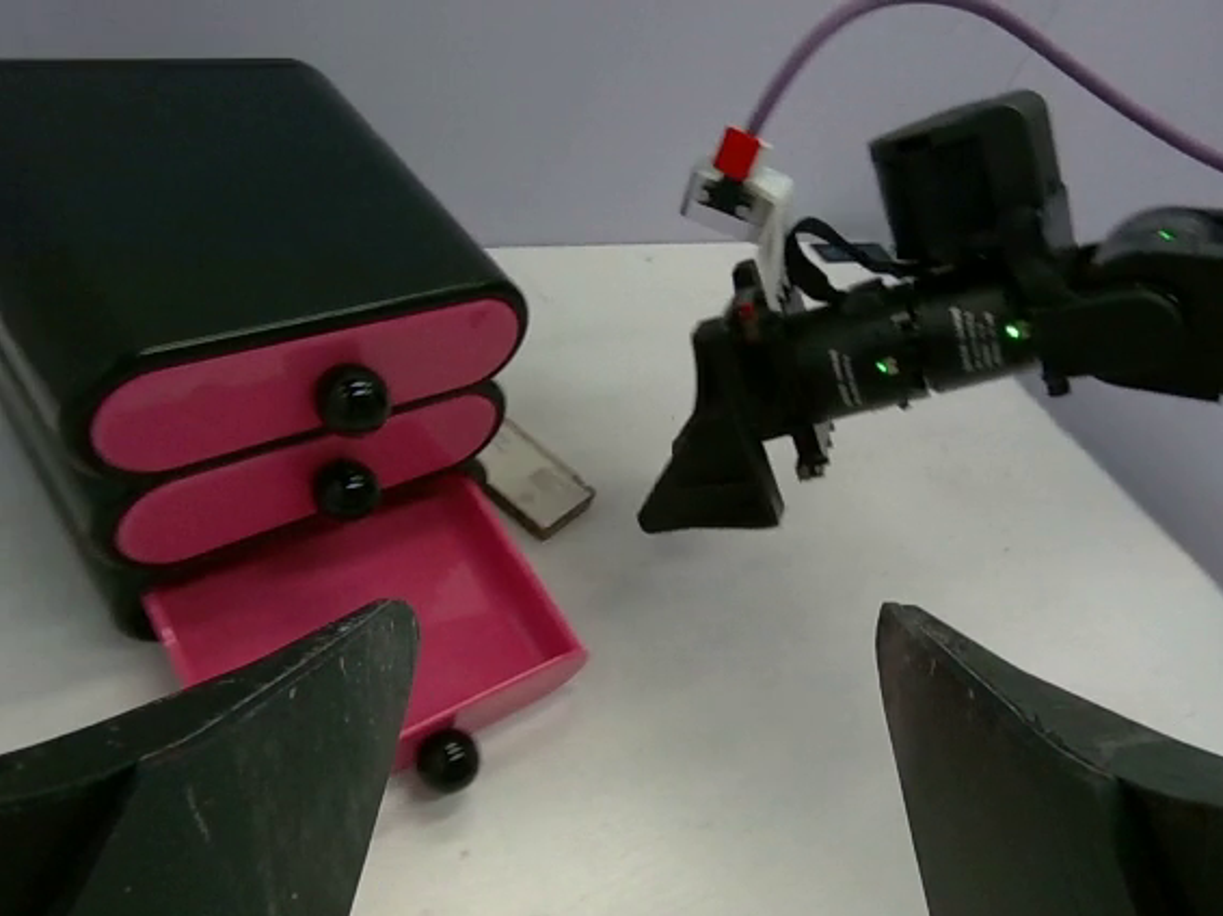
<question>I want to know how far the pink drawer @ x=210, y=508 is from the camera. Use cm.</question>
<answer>Approximately 35.4 cm.</answer>
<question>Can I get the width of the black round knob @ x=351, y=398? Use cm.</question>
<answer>I'd put it at 2.7 cm.</answer>
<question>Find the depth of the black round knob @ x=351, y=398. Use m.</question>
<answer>0.336 m or so.</answer>
